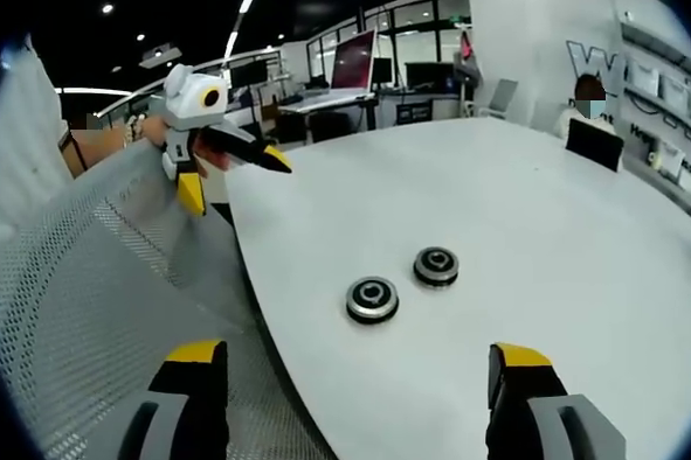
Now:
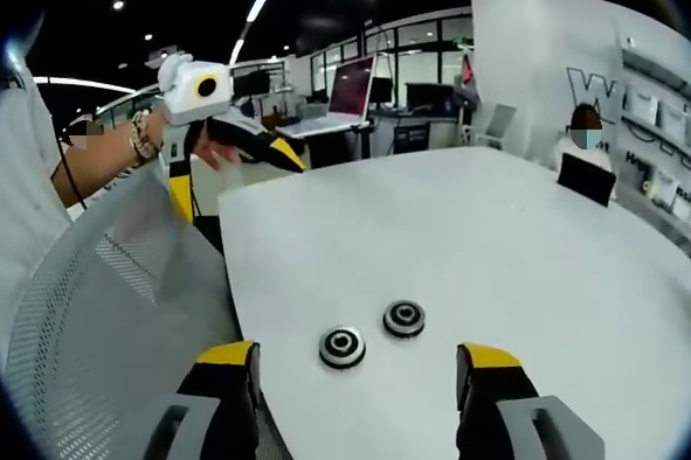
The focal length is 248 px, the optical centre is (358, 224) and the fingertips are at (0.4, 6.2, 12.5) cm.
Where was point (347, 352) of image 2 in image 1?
[379, 303]
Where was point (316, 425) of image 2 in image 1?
[346, 392]
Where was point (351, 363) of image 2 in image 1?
[383, 317]
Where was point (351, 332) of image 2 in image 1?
[382, 281]
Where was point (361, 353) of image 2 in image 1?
[394, 305]
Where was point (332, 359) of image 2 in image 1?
[362, 312]
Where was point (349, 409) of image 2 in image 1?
[383, 369]
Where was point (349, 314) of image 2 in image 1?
[374, 266]
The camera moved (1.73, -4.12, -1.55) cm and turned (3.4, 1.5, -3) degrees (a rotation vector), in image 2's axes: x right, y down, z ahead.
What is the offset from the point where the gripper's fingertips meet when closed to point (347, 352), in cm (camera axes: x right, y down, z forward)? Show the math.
Match in image 1: (379, 303)
Lens distortion: too large to triangulate
Depth ≈ 20.5 cm
Right of the camera ≈ -1.0 cm
Down from the camera ≈ 11.7 cm
Offset = (right, down, depth) - fingertips = (-1.0, 11.7, 20.5) - (0.4, 6.2, 12.5) = (-1.4, 5.5, 8.0) cm
If I closed now, would that point be between the fingertips? no
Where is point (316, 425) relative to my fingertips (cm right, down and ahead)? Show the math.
Match in image 1: (346, 392)
Lens distortion: too large to triangulate
Depth ≈ 15.3 cm
Right of the camera ≈ -3.5 cm
Down from the camera ≈ 16.7 cm
Offset = (right, down, depth) - fingertips = (-3.5, 16.7, 15.3) - (0.4, 6.2, 12.5) = (-3.9, 10.5, 2.8) cm
If I closed now, would that point be between the fingertips? no
